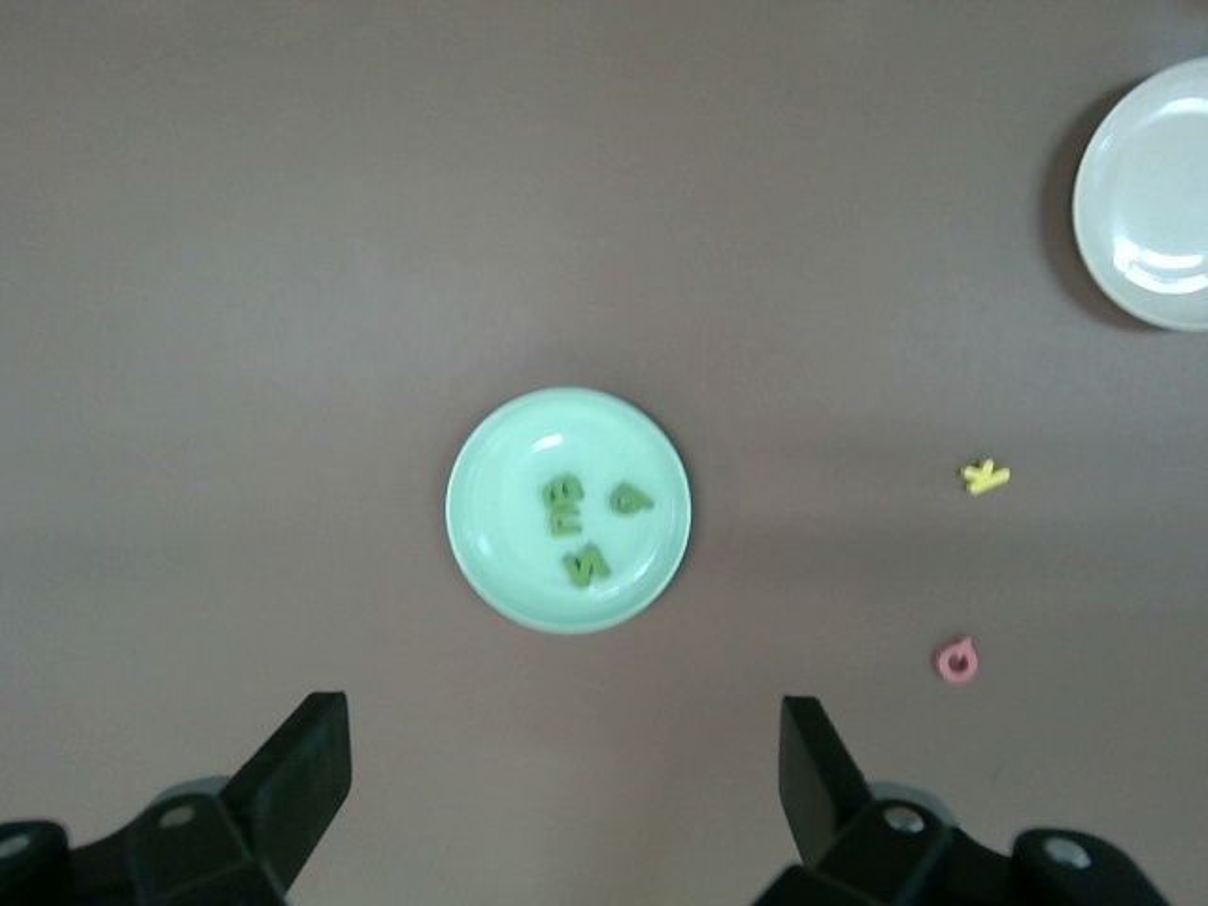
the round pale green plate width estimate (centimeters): 20
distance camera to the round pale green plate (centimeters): 61
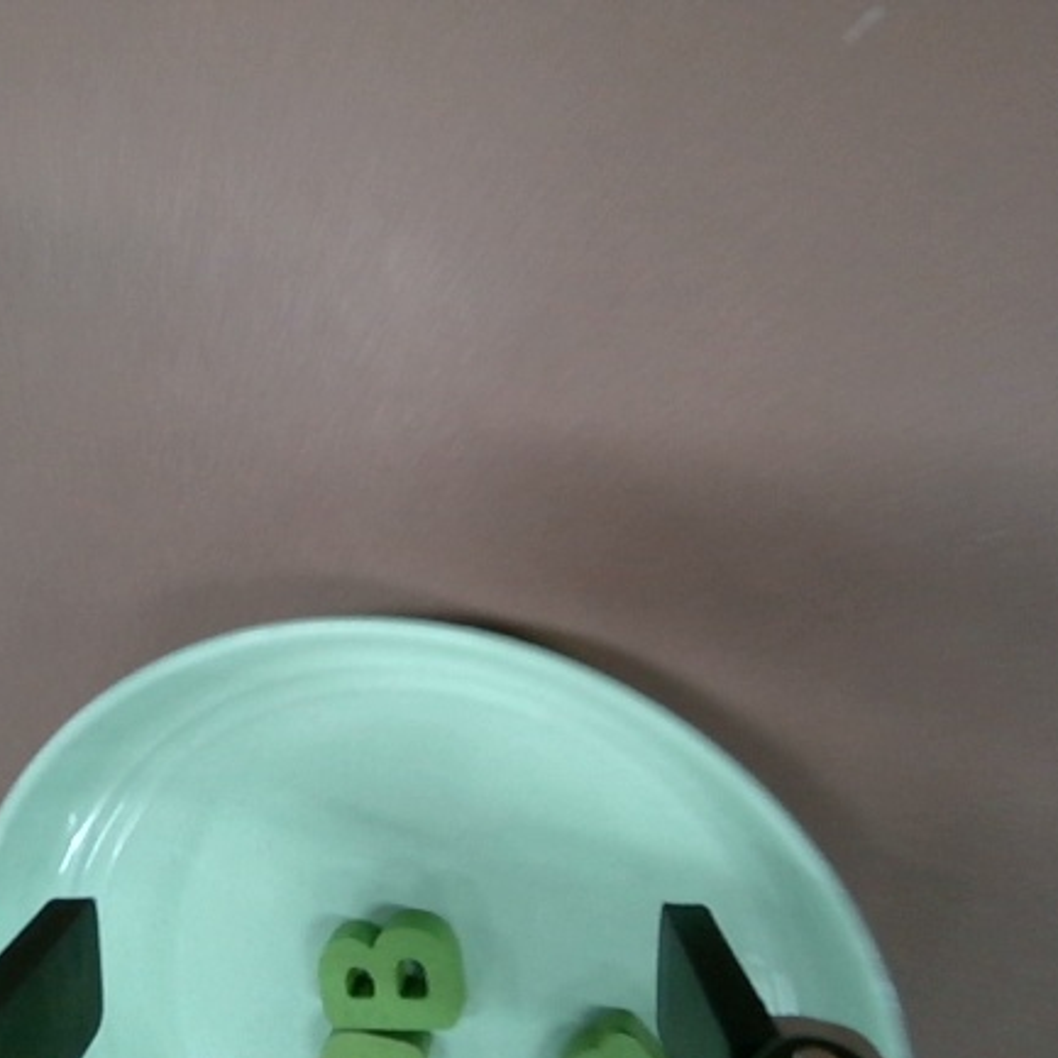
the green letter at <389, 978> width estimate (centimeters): 3
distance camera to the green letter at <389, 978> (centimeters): 21
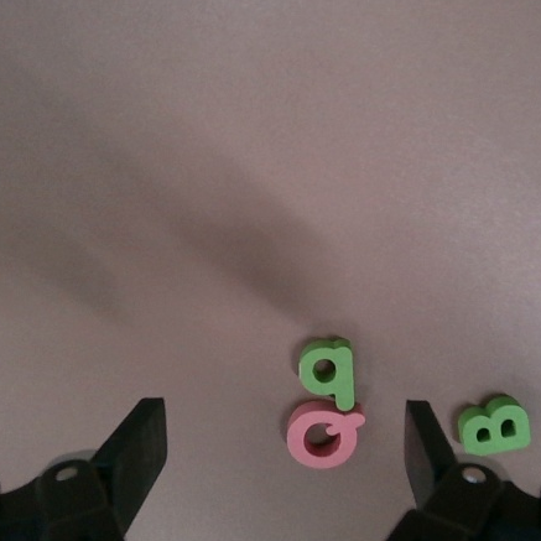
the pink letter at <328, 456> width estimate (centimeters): 3
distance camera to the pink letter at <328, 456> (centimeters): 22
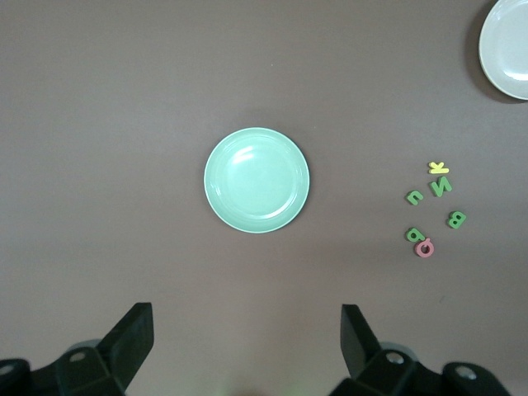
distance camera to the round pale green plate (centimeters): 62
